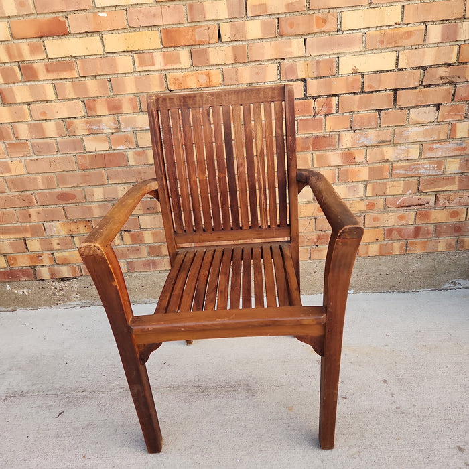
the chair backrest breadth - 0.47m.
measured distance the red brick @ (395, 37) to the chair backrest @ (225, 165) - 0.73m.
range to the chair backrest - 1.61m.
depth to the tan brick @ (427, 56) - 1.75m.
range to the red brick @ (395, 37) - 1.73m.
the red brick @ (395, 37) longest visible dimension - 0.19m.
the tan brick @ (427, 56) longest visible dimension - 0.20m.
